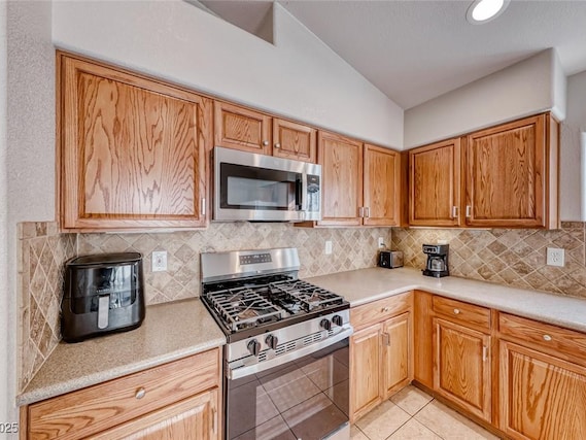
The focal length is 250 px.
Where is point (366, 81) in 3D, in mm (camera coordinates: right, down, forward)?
(626, -1184, 2183)

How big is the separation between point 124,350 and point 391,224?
220 centimetres

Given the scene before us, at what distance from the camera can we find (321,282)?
6.65 ft

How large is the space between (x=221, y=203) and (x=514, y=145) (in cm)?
203

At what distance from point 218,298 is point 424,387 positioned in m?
1.82

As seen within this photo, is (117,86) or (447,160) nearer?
(117,86)

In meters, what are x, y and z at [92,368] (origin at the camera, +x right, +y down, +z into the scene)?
(-0.70, 0.52, 0.88)

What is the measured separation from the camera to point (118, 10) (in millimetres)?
1132

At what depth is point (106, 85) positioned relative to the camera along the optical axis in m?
1.15

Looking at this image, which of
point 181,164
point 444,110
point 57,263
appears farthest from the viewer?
point 444,110

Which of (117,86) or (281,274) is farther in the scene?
(281,274)

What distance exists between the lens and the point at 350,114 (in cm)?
205

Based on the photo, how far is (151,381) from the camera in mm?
955

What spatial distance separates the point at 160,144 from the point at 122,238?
0.59m

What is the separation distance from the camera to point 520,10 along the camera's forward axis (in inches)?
55.7

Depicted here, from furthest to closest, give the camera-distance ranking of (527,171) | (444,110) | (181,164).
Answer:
1. (444,110)
2. (527,171)
3. (181,164)

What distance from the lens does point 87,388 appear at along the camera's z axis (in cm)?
85

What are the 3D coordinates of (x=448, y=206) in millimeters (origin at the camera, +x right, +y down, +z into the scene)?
(1305, -113, 2149)

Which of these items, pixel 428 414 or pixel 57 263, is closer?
pixel 57 263

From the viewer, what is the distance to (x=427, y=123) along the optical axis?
7.49 ft

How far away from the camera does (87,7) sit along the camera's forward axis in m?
1.07

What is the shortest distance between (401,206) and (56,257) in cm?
254

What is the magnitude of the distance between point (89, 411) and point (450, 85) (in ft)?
9.46
